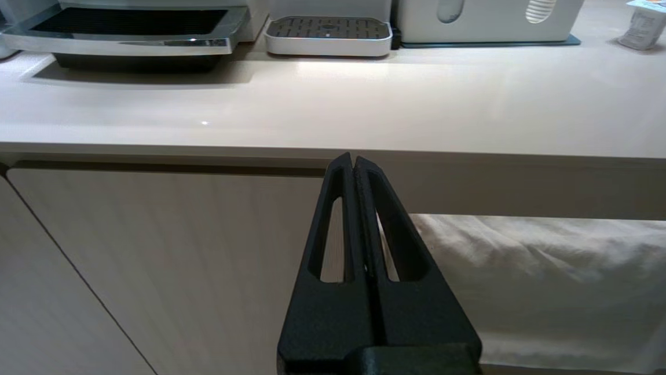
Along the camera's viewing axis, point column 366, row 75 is 0.53 meters out.
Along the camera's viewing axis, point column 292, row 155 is 0.40 meters out.
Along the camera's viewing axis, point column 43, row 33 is 0.47 meters out.
